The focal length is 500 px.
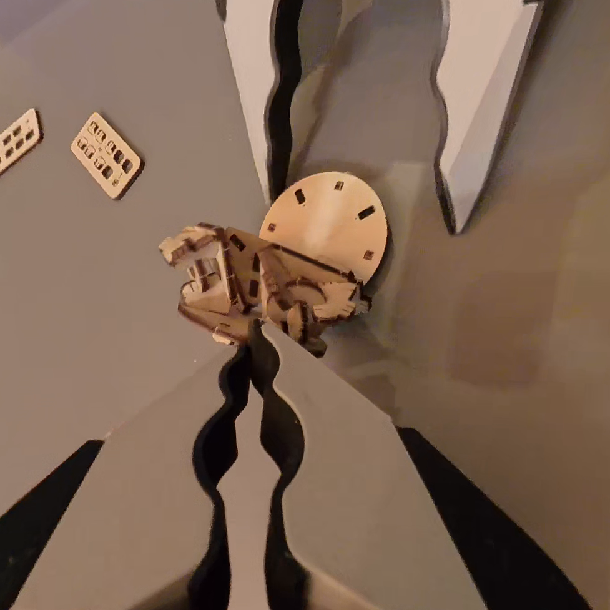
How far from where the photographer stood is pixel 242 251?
169 millimetres

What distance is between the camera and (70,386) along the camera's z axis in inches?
9.57

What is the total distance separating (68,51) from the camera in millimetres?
314

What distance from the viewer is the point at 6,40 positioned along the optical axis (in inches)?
13.62

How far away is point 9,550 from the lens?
6.4 cm

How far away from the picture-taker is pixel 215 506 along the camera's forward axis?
0.248ft

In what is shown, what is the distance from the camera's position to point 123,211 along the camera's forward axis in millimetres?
262

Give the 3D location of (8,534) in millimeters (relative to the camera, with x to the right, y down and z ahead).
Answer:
(-45, 35, 67)

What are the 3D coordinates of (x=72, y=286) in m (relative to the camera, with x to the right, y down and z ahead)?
(-0.125, -0.007, 0.262)

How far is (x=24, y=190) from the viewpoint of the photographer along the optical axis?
299mm

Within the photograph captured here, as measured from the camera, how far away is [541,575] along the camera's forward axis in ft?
0.23
